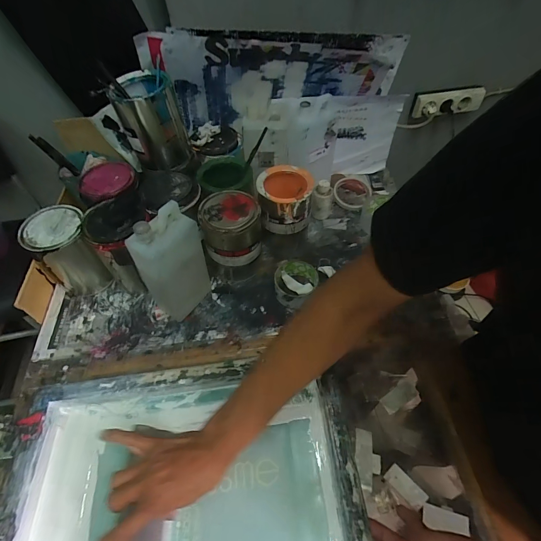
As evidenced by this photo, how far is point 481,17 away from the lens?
854 millimetres

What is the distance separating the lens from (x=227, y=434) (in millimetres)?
372

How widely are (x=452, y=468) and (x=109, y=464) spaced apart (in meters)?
0.50

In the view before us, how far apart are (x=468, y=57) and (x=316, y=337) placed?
106.1 cm

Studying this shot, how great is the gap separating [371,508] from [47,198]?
1050 millimetres

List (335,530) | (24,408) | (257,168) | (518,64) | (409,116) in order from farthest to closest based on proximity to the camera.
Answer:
1. (518,64)
2. (409,116)
3. (257,168)
4. (24,408)
5. (335,530)

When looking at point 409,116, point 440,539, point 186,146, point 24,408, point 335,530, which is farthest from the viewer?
point 409,116

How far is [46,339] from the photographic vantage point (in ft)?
1.93

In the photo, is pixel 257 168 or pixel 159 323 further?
pixel 257 168

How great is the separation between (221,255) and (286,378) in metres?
0.29

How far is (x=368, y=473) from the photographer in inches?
17.91

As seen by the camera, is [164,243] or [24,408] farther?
[24,408]

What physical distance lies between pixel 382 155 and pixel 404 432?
2.074ft

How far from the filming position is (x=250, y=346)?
1.869ft

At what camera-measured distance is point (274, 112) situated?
0.66 metres

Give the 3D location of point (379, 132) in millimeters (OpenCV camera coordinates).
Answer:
(257, -325, 754)

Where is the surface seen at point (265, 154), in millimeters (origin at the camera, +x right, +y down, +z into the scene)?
(-10, -248, 682)

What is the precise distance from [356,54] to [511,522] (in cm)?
74.2

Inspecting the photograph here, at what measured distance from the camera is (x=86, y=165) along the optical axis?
0.74m

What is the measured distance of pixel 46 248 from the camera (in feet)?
1.77

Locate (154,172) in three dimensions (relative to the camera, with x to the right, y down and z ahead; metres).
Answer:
(-0.230, -0.195, 0.633)

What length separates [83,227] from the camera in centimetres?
53.0

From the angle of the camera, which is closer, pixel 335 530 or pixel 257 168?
pixel 335 530
